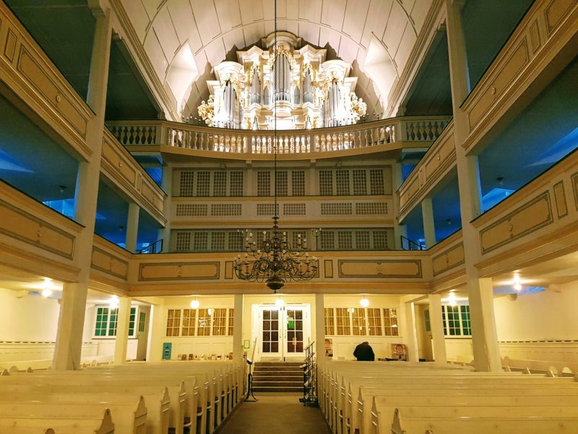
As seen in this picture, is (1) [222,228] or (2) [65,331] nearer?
(2) [65,331]

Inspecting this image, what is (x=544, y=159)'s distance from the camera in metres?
10.1

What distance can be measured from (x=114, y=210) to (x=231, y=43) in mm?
8921

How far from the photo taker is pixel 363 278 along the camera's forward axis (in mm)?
11922

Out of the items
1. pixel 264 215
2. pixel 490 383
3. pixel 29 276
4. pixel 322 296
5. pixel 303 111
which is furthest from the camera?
pixel 303 111

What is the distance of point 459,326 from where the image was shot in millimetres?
14828

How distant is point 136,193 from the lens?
1213cm

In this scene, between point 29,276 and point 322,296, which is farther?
point 322,296

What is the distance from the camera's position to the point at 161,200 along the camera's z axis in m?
14.4

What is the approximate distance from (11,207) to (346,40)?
46.3ft

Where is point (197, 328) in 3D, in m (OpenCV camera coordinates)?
(-3.06, 3.71, 14.70)

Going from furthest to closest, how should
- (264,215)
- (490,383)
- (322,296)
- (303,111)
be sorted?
(303,111), (264,215), (322,296), (490,383)

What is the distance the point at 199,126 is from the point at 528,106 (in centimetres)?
1028

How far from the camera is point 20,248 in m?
7.02

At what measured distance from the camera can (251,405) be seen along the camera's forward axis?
976cm

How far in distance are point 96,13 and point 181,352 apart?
10162 millimetres

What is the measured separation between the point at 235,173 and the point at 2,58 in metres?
9.19

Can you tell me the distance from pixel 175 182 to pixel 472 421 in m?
13.3

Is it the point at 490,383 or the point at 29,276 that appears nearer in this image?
the point at 490,383

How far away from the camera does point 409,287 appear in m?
11.7

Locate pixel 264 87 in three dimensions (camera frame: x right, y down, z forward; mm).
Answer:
(-985, -5250, 17875)

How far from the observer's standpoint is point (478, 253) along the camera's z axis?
8.42 metres

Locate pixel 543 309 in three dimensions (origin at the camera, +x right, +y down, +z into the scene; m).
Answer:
(6.52, 2.36, 11.23)
